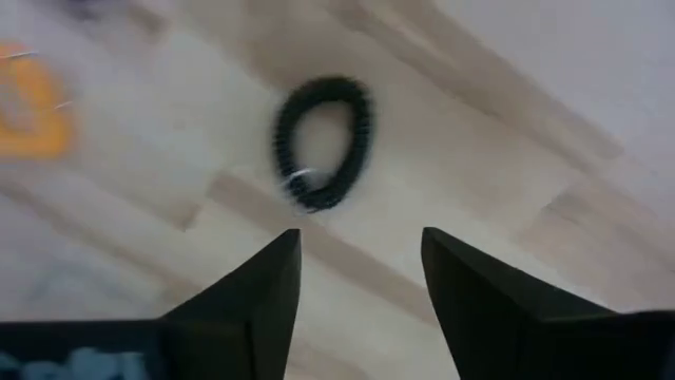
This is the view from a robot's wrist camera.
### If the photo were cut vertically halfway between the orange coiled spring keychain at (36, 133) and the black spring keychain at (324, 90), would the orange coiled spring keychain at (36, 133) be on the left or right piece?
Left

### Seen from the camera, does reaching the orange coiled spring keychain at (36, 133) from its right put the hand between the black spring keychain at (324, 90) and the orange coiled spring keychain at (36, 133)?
Yes

